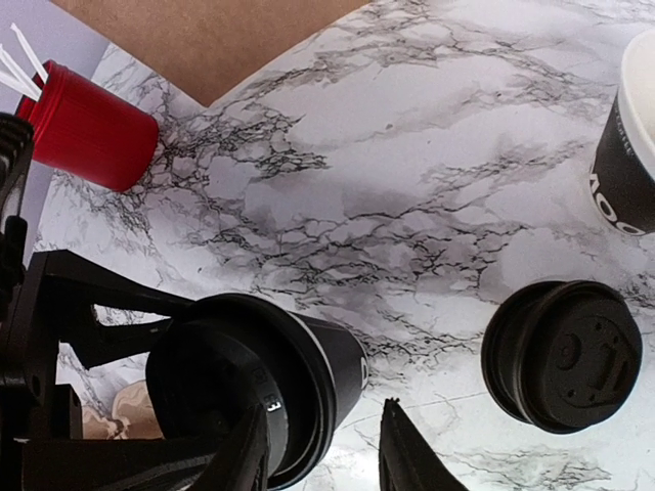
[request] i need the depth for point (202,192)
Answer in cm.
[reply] 32.1 centimetres
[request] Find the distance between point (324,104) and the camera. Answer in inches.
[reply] 11.2 inches
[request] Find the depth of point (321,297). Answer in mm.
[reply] 249 millimetres
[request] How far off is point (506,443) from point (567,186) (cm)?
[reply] 17.1 centimetres
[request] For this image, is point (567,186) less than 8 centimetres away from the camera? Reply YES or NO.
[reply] NO
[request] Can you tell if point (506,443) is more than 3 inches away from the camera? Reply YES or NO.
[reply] YES
